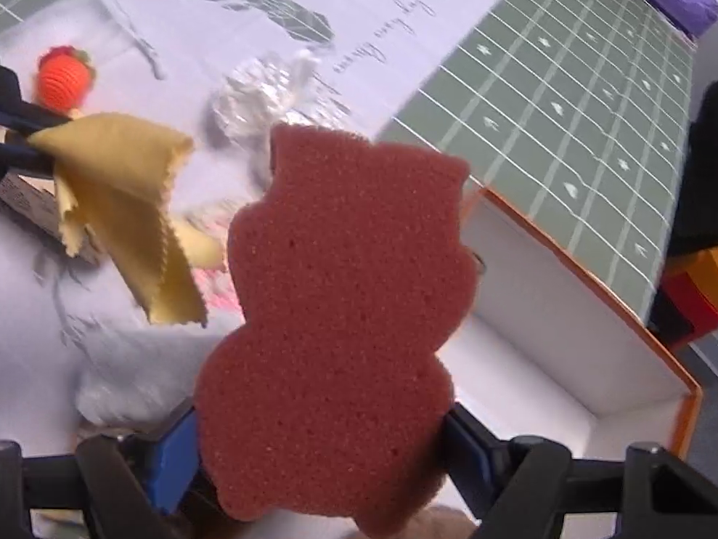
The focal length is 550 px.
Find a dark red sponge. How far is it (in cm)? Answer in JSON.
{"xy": [322, 404], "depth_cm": 13.3}
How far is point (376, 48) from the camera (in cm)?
48.1
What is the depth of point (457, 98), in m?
0.487
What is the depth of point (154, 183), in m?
0.137
